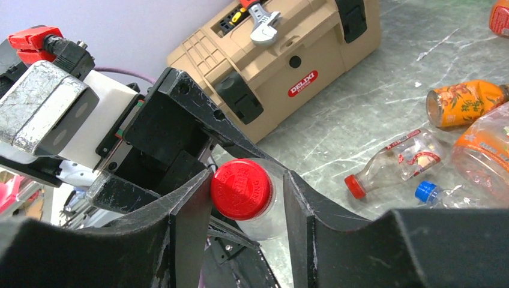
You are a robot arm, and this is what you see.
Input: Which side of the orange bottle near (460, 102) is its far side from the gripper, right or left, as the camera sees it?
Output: right
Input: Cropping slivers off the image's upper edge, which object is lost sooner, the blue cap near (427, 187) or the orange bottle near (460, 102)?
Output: the orange bottle
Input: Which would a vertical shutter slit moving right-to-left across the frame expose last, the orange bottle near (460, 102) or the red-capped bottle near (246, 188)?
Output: the red-capped bottle
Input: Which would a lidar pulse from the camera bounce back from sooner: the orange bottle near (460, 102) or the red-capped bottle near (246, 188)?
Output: the red-capped bottle
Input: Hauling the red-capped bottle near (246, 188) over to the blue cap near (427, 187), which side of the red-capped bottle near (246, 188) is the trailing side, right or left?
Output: left
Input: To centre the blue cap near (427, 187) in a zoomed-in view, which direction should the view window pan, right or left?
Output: right
